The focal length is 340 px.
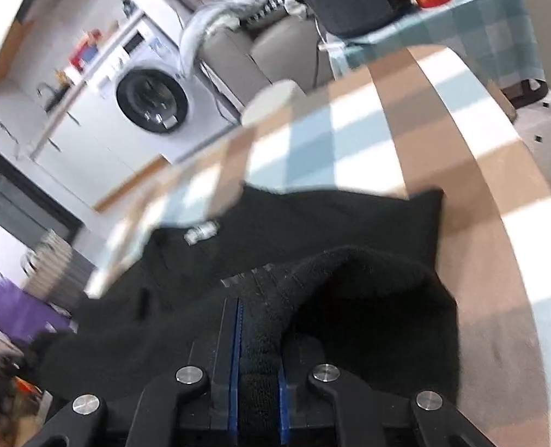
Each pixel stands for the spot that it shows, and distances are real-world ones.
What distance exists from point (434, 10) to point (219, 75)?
3.943ft

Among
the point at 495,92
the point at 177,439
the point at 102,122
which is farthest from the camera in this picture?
the point at 102,122

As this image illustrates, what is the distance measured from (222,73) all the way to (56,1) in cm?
195.3

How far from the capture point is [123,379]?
0.866ft

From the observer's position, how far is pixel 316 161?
0.361 meters

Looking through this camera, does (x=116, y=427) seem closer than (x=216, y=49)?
Yes

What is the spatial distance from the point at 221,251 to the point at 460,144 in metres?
0.247

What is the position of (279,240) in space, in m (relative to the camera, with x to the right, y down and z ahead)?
(0.004, 0.015, 0.292)

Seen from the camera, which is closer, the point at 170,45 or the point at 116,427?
the point at 116,427

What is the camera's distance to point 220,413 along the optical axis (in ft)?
0.221

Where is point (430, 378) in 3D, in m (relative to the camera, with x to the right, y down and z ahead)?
(0.083, 0.080, 0.149)

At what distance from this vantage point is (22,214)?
236.7cm

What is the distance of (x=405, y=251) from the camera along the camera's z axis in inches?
7.97

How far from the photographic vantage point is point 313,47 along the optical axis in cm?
142.6

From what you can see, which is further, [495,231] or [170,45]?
[170,45]

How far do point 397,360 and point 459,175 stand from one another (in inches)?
5.57

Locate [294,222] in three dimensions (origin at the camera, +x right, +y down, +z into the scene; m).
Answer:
(0.016, 0.000, 0.293)

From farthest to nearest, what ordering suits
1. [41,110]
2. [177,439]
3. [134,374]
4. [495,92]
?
1. [41,110]
2. [495,92]
3. [134,374]
4. [177,439]

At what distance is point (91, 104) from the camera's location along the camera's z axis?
206.5 centimetres

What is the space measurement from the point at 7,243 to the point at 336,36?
206.2 centimetres

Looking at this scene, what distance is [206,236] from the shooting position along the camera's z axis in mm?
375

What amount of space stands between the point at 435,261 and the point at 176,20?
195.7 centimetres

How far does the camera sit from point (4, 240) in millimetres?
1551
